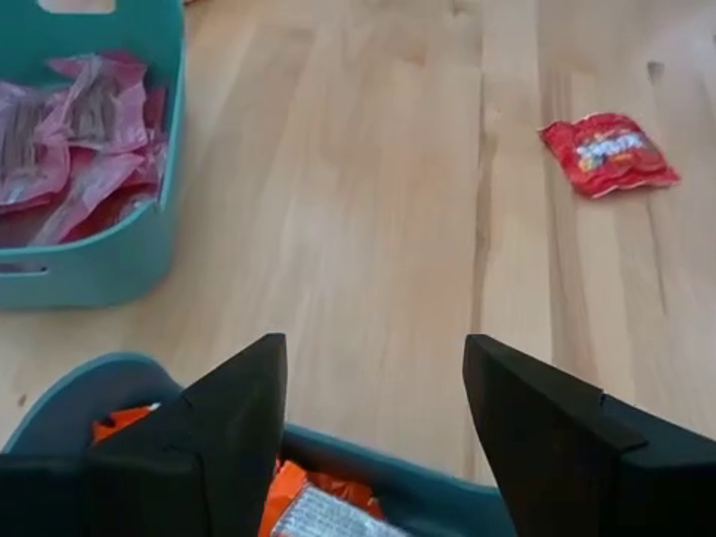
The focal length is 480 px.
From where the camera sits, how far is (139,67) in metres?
0.33

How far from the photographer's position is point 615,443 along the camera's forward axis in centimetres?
6.1

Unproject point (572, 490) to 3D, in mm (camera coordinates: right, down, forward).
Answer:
(31, 32, 70)

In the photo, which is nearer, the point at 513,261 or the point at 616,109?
the point at 513,261

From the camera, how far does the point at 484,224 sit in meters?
0.32

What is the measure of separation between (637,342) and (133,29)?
376mm

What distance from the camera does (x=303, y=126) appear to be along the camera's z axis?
35.2 centimetres

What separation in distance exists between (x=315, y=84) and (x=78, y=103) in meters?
0.17

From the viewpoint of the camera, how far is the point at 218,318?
271 mm

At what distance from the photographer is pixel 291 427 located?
0.643 ft

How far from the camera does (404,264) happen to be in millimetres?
300

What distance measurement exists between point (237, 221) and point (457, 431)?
0.589 ft

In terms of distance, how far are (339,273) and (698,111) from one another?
334mm

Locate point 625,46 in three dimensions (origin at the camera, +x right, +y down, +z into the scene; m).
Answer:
(0.238, -0.197, 0.437)

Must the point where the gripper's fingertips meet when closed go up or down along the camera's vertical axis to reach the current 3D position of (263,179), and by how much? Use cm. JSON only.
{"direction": "up", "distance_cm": 8.0}

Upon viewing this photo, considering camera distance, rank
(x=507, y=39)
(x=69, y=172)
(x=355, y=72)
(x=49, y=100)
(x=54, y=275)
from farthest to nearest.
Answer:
1. (x=507, y=39)
2. (x=355, y=72)
3. (x=49, y=100)
4. (x=69, y=172)
5. (x=54, y=275)

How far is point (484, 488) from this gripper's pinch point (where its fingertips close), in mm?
111

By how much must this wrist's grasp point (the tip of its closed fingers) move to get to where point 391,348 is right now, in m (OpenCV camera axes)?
(0.013, 0.025, 0.162)

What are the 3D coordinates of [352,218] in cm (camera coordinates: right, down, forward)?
(-0.4, -3.2, 31.4)

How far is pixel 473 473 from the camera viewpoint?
0.796ft

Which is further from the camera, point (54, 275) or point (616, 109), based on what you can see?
point (616, 109)

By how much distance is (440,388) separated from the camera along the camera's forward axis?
0.862 feet

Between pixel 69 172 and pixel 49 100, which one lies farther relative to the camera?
pixel 49 100

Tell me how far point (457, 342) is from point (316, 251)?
100 mm

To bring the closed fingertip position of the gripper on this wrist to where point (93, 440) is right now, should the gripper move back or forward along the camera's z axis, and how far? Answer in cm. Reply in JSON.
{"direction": "forward", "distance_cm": 8.0}

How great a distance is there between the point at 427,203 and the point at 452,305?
0.246 ft

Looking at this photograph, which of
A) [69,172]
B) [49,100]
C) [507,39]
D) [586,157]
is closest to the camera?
[69,172]
